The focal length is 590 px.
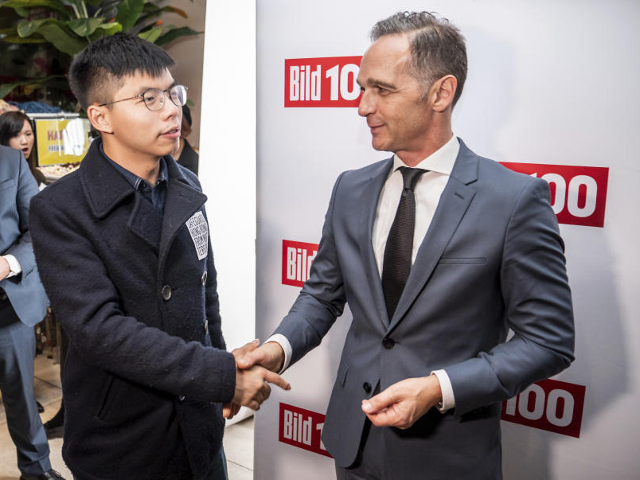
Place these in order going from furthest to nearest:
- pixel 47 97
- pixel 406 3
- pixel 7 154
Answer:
pixel 47 97 → pixel 7 154 → pixel 406 3

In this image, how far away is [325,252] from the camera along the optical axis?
5.57 feet

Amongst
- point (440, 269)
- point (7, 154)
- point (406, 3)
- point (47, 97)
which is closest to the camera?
point (440, 269)

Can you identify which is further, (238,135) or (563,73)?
(238,135)

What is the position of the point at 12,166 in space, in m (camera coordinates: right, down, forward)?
(-1.48, -0.35, 2.79)

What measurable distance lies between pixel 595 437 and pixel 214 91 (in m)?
2.20

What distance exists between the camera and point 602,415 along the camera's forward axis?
1942 millimetres

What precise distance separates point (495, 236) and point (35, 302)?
229 cm

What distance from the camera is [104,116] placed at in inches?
61.4

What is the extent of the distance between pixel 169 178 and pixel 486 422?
1.06m

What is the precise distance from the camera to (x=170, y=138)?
158 centimetres

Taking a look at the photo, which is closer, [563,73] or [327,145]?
[563,73]

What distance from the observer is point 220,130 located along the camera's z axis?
2.94m

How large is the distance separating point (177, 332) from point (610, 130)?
1.40 m

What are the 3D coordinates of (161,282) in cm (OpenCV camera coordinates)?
(-41, 11, 150)

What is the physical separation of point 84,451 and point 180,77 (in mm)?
5006

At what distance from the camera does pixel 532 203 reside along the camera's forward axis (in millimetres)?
1351

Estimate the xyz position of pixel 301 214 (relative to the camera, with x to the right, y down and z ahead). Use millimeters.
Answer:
(-75, -102, 2346)

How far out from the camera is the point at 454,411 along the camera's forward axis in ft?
4.61

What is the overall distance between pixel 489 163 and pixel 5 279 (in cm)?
226

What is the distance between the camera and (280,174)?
2373 mm

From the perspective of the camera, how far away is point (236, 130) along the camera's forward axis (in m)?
2.92

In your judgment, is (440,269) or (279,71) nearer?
(440,269)
